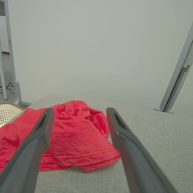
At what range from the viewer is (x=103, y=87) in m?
0.805

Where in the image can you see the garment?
[72,136]

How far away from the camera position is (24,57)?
0.786 meters

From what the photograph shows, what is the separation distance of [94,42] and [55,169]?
656 millimetres

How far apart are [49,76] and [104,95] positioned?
1.198ft

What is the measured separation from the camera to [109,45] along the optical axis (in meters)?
0.717

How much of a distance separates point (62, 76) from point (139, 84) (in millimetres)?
453

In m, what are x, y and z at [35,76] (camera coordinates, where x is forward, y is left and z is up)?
(0.829, 0.400, 0.128)

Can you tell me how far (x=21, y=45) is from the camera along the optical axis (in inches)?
29.94

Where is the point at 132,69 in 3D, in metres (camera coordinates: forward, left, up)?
(0.750, -0.197, 0.145)

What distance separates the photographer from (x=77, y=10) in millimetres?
669

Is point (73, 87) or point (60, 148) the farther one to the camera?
point (73, 87)

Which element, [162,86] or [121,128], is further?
[162,86]

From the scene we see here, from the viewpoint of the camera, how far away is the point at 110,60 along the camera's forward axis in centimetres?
74.3

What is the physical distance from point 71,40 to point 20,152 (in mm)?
749

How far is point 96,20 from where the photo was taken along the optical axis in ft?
2.229

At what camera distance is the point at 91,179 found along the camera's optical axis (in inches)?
8.16
